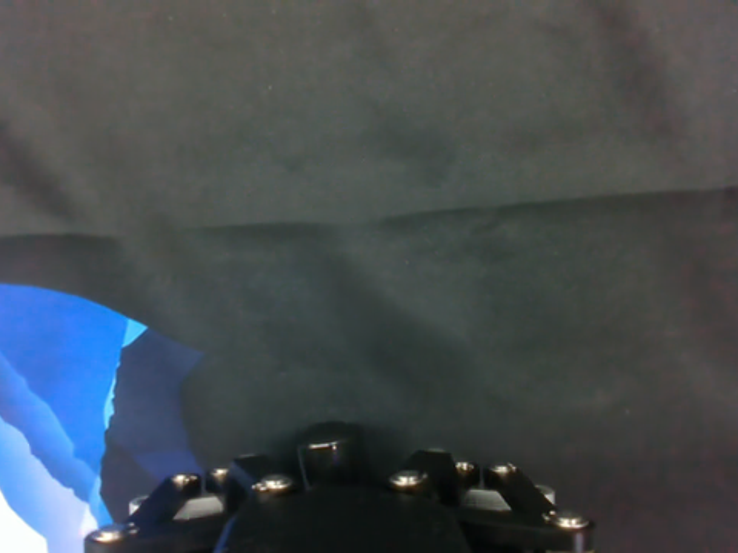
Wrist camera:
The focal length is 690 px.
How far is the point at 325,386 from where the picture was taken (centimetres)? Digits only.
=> 26.9
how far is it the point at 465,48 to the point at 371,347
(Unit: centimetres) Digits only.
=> 11.3
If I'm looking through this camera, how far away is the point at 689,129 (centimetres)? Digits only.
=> 24.9
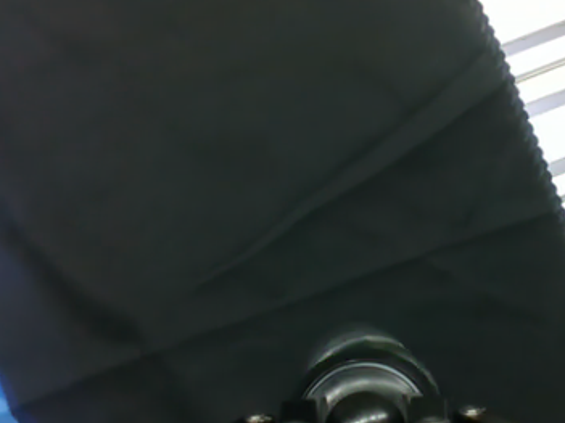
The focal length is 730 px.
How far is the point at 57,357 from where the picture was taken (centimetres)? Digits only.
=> 43.0
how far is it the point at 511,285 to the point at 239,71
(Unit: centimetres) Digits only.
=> 20.9
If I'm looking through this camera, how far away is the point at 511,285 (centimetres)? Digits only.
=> 43.4
